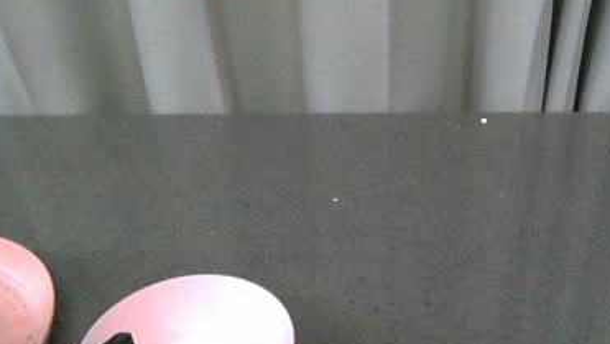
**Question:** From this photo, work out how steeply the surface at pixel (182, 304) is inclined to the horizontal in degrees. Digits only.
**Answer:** 72

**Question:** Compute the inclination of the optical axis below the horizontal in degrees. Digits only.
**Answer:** 30

